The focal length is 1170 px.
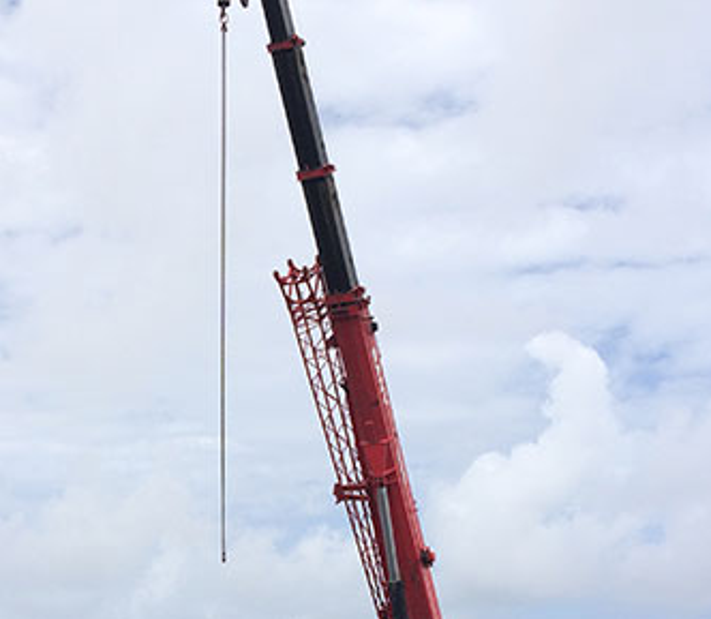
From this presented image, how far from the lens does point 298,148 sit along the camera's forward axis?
21867mm

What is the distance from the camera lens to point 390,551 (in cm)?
2090

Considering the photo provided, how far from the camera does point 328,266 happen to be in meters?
21.7

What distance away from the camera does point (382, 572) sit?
848 inches

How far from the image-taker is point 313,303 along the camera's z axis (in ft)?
72.0

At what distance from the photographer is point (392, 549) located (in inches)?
822

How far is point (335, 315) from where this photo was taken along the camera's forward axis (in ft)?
70.7

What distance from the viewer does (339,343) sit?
70.9ft
